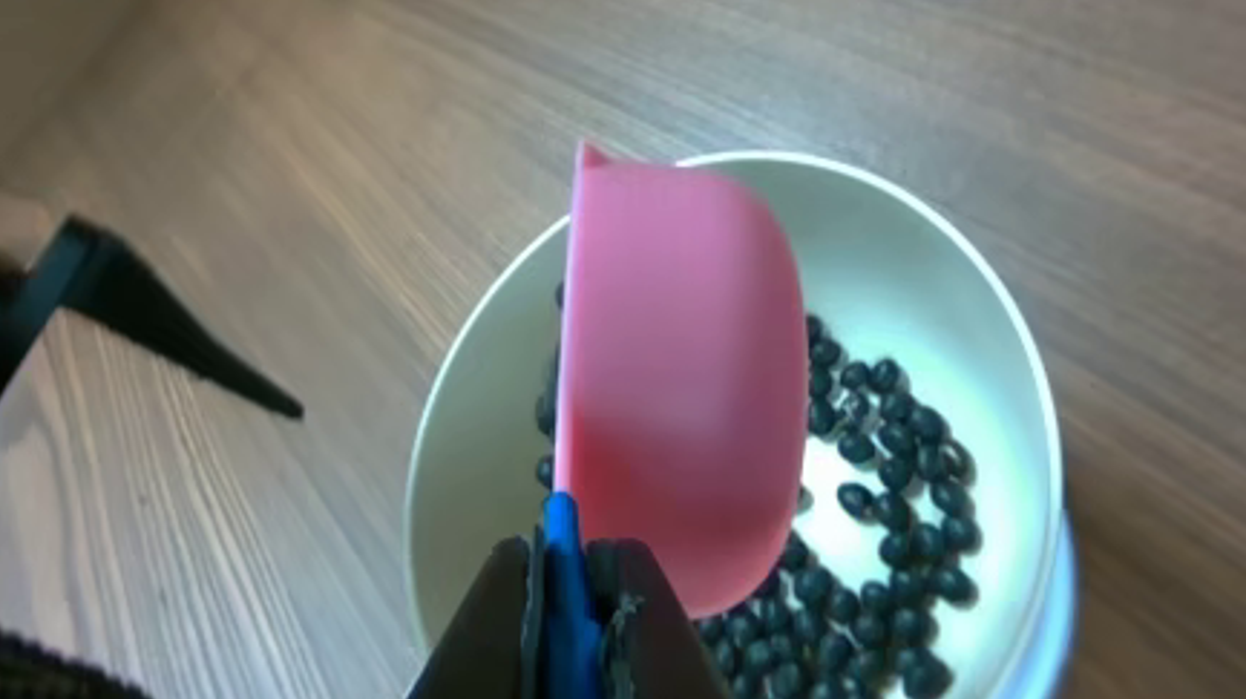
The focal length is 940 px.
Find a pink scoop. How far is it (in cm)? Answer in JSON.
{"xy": [683, 349], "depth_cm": 13.0}
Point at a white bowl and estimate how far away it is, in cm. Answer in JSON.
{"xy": [902, 286], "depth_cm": 24.6}
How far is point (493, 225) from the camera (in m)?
0.446
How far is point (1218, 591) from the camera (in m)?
0.237
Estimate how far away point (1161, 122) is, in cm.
29.7
